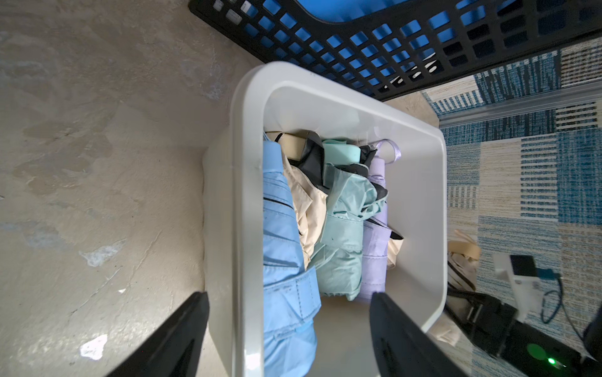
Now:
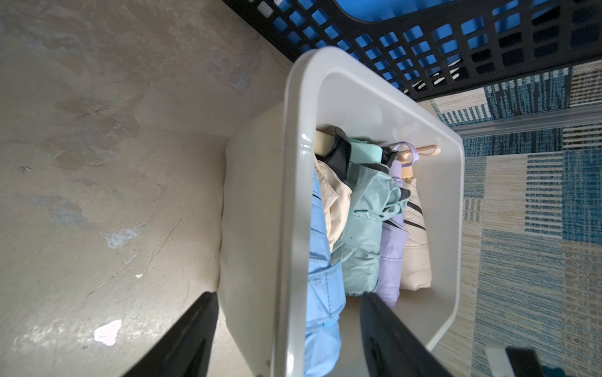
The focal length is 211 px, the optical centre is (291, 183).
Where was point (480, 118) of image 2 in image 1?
[472, 104]
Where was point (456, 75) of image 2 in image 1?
[433, 69]
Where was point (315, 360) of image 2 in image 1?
[288, 365]
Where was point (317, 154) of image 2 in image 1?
[291, 159]
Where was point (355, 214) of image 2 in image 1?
[334, 216]
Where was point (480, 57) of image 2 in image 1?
[452, 50]
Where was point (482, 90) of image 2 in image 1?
[471, 76]
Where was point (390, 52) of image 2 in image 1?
[363, 50]
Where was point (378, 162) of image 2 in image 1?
[356, 162]
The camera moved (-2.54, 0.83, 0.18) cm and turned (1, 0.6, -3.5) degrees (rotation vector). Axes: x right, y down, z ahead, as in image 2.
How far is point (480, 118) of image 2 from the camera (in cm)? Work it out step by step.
Same point in image 1: (472, 104)
Lens distortion: small
Without the rotation = (472, 104) rotated by (-1, -0.6, 3.5) degrees = (471, 120)
Parallax in x = 471 − 480 = -9 px, too small to triangulate
Depth ≈ 66.1 cm
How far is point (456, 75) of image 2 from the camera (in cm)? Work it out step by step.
Same point in image 1: (433, 69)
Lens distortion: small, but non-square pixels can throw off triangulation
Depth ≈ 23.9 cm
